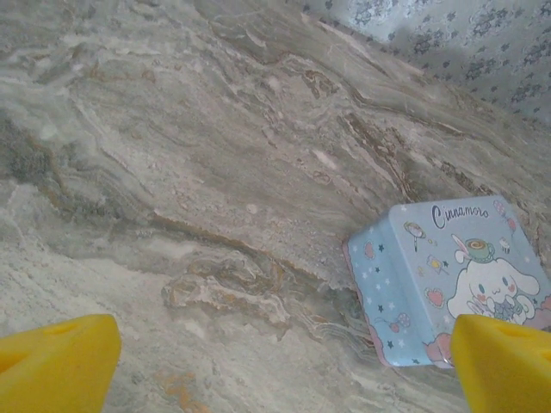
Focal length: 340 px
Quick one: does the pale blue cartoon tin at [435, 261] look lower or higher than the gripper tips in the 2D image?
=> Higher.
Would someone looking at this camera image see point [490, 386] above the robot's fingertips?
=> No.
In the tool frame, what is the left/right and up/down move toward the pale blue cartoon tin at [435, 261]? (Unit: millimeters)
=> Right 123 millimeters, down 87 millimeters.
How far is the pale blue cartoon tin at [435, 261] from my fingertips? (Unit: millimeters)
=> 220 millimeters.
